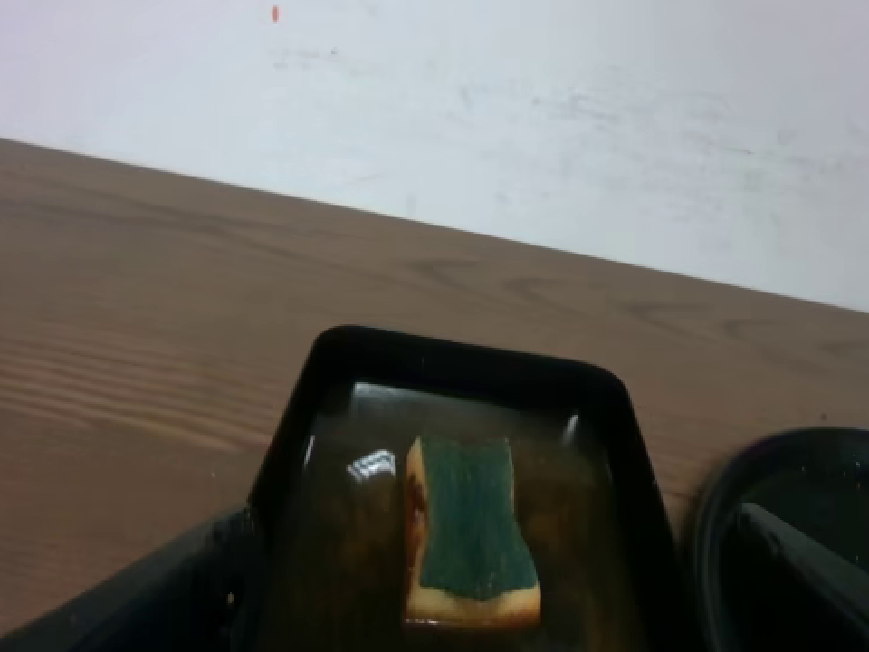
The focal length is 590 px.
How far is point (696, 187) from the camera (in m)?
0.579
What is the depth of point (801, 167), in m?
0.566
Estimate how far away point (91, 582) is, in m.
0.236
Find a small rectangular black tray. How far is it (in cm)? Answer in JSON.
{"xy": [279, 578], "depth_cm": 25.1}
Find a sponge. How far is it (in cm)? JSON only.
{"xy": [473, 580], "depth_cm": 23.9}
